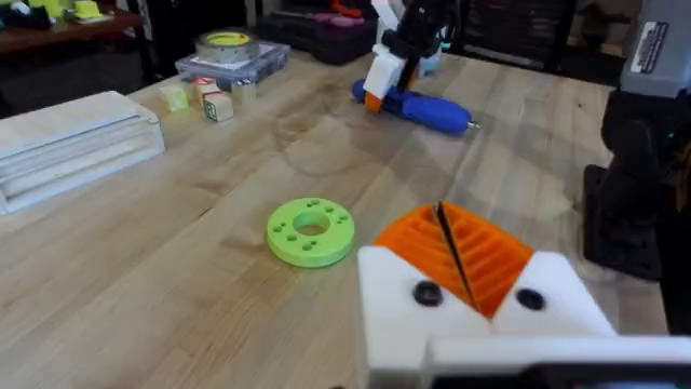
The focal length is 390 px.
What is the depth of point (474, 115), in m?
0.668
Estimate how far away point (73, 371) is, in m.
0.284
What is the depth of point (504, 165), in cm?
54.6
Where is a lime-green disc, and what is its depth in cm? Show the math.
Position in the image: (310, 227)
Opposite edges: (267, 232), (354, 232)
Size in pixels = 354 - 267 = 87 px
Actual size: about 8.6 cm
Distance from the camera = focal length * actual size / size in pixels = 390 * 8.6 / 87 = 38.6 cm
